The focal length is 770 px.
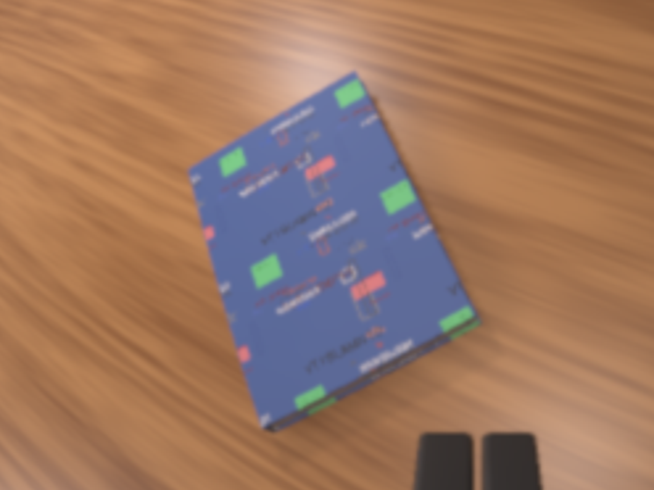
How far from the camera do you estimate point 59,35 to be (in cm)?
64.8

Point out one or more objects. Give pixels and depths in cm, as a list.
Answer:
- book (325, 254): 40.8 cm

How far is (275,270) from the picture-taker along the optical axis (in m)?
0.418

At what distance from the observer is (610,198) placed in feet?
1.194

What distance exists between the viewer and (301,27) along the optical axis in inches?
20.17

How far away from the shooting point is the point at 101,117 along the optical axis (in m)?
0.566

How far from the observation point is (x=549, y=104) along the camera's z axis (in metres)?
0.402

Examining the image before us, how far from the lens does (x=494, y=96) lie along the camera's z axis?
1.379 feet
